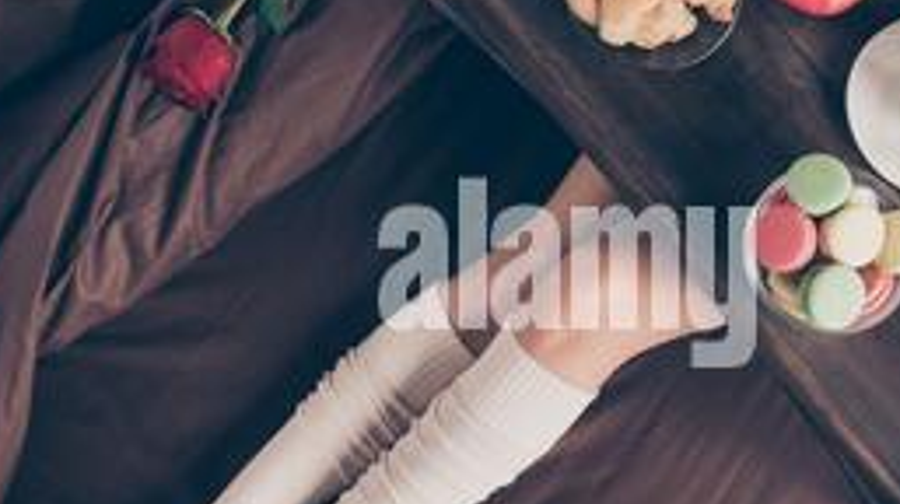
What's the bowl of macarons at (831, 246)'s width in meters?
0.13
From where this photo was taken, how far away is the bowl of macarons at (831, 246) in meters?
1.52
